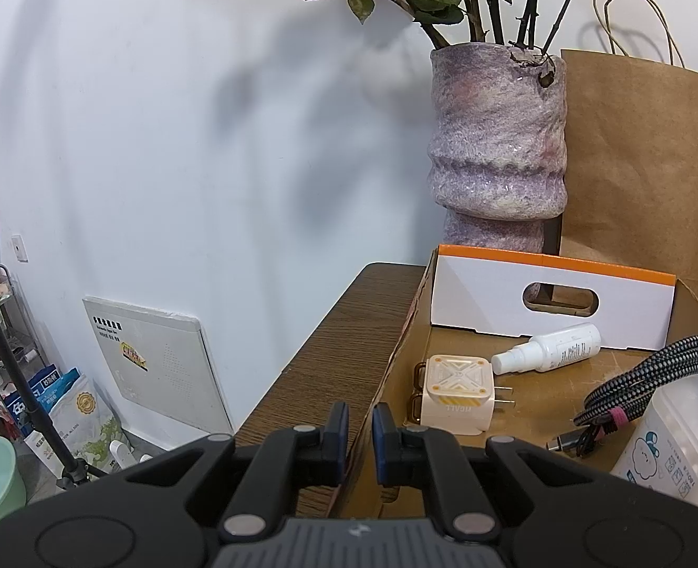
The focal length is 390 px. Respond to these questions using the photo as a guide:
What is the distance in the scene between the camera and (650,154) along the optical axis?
0.285 meters

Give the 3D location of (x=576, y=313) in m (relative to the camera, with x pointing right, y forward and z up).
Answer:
(0.194, 0.294, -0.022)

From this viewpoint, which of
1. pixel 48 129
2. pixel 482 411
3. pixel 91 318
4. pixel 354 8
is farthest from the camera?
pixel 91 318

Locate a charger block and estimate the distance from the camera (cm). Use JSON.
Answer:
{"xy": [460, 402], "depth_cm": 21.3}

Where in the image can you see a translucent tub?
(689, 452)

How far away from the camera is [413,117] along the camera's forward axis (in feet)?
1.399

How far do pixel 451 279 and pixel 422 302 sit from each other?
61 mm

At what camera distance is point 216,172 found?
554 mm

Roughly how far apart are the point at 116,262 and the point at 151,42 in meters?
0.455

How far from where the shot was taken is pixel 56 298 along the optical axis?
93.2cm

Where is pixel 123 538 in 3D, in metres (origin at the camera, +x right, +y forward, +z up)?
(-0.037, 0.046, -0.040)

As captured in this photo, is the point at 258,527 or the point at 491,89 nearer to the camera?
the point at 258,527

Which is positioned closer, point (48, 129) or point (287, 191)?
point (287, 191)

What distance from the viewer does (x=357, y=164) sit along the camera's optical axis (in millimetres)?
476

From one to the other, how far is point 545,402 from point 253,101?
491 millimetres

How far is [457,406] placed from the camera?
0.214m

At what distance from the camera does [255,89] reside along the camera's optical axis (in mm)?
478

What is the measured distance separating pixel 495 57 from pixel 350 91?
0.222m

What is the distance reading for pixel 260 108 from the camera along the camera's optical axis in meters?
0.487
